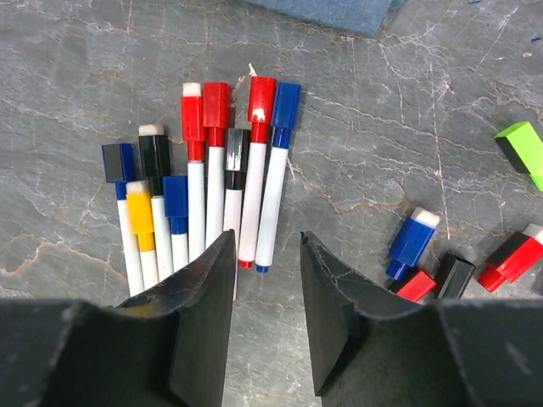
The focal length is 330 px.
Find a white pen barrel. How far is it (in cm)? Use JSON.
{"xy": [215, 158], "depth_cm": 18.2}
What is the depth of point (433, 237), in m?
0.179
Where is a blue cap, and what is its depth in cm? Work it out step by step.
Position in the image: (287, 93)
Edge pixels: (279, 147), (290, 83)
Size in the image = √((290 - 279)² + (147 - 83)²) = 65 px
Actual size ≈ 3.2 cm
Depth = focal length × actual size / size in the image = 330 × 3.2 / 65 = 16.2 cm
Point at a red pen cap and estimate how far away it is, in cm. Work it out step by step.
Position in the image: (217, 92)
Edge pixels: (216, 82), (216, 146)
Size in the image = 146 - 82 = 64 px
Actual size ≈ 3.3 cm
Depth = focal length × actual size / size in the image = 330 × 3.3 / 64 = 17.0 cm
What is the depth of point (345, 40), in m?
0.172
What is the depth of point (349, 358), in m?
0.060
